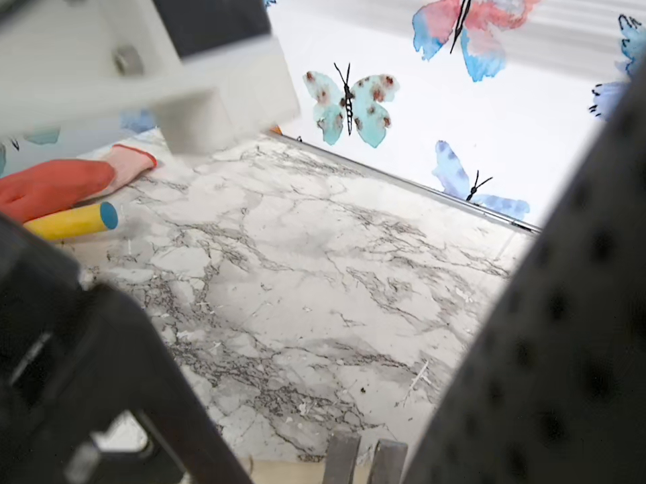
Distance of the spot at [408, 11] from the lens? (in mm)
518 mm.
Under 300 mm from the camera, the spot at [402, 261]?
No.
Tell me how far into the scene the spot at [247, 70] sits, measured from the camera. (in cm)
10.8 cm.
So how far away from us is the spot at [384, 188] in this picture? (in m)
0.556 m.
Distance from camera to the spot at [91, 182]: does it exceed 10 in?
Yes.
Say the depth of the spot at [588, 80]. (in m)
0.429 m.
